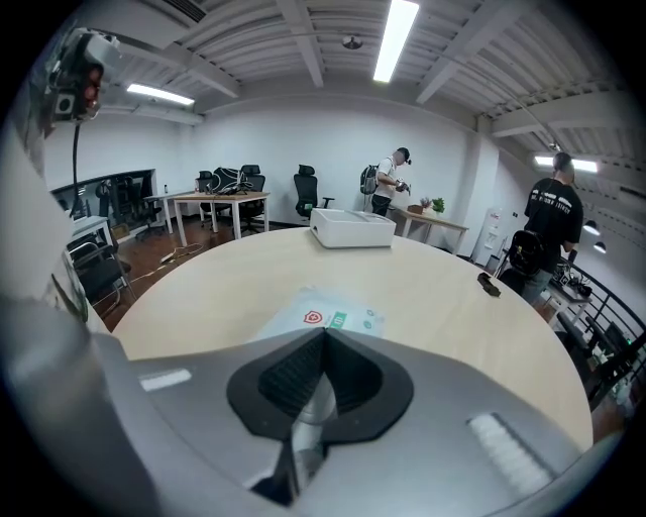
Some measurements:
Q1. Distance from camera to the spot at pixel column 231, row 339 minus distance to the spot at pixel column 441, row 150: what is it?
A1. about -180.4 centimetres

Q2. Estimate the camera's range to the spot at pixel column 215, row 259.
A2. about 31.5 centimetres

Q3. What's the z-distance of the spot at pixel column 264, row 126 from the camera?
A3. about 223.4 centimetres

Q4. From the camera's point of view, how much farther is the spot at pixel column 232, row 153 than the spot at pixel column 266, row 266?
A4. about 218.9 centimetres

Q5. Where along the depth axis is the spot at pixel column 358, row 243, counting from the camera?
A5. about 44.6 centimetres

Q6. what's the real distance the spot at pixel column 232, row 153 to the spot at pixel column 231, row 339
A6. about 366.5 centimetres

